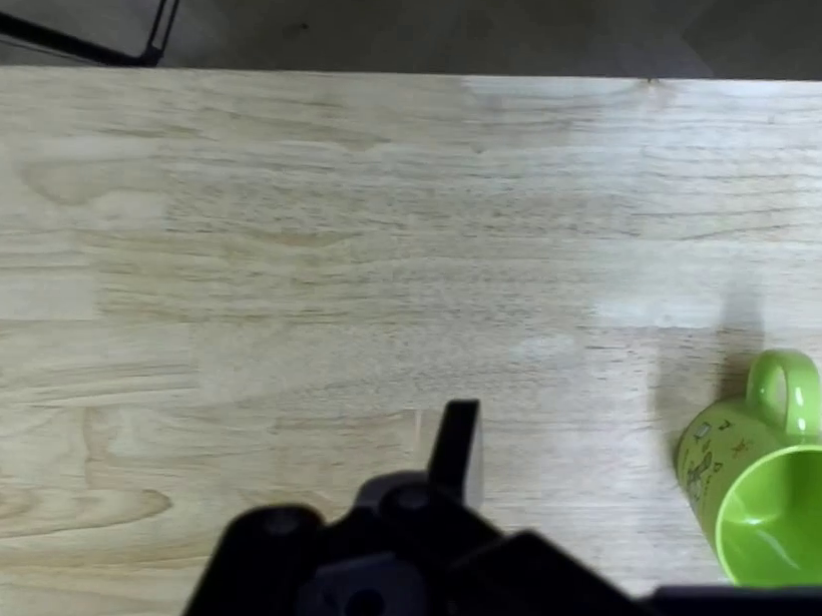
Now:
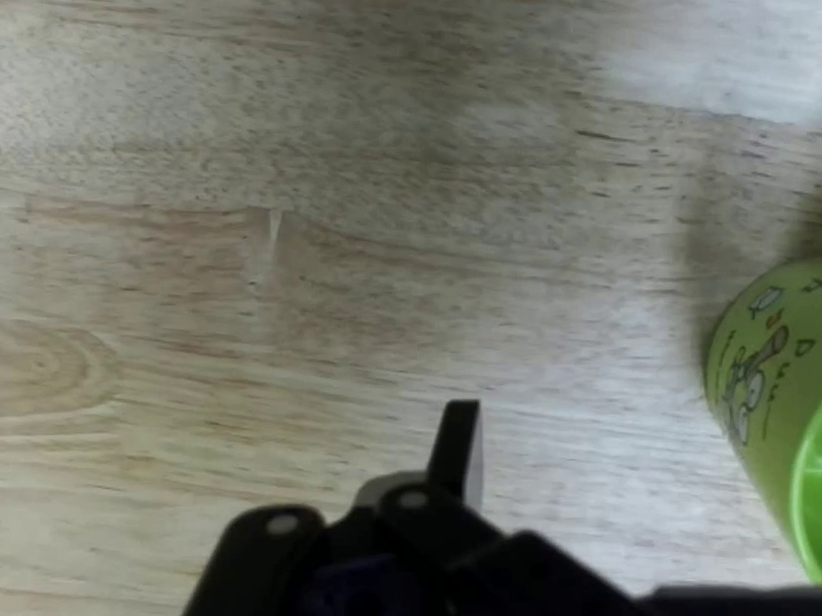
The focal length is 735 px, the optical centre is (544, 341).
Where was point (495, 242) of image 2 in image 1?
[545, 412]
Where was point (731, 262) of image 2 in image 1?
[682, 407]
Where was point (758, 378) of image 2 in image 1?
[700, 481]
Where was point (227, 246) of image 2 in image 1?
[391, 433]
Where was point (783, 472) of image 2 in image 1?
[713, 533]
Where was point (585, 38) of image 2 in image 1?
[584, 297]
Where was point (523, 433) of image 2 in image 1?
[573, 519]
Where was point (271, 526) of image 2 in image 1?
on the gripper
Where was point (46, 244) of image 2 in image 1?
[288, 445]
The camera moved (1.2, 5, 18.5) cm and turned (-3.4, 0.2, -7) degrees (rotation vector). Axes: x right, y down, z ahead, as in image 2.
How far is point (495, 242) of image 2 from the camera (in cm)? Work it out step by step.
In image 1: (545, 412)
Lens distortion: small
With the camera's turn undone = (545, 412) rotated by (3.4, -0.2, 7) degrees = (536, 368)
Disparity in y = 368 - 242 = 126 px
Pixels from centre = 368 - 341 = 27 px
Depth = (focal length * move down - pixels from centre * move ahead) / disparity = (735 * 5 - 27 * 18.5) / 126 = (3675 - 499.5) / 126 = 3175.5 / 126 = 25.2 cm
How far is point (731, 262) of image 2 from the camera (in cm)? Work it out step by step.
In image 1: (682, 407)
Lens distortion: small
With the camera's turn undone = (682, 407) rotated by (3.4, -0.2, 7) degrees = (672, 379)
Disparity in y = 379 - 262 = 117 px
Pixels from centre = 379 - 341 = 38 px
Depth = (focal length * move down - pixels from centre * move ahead) / disparity = (735 * 5 - 38 * 18.5) / 117 = (3675 - 703) / 117 = 2972 / 117 = 25.4 cm
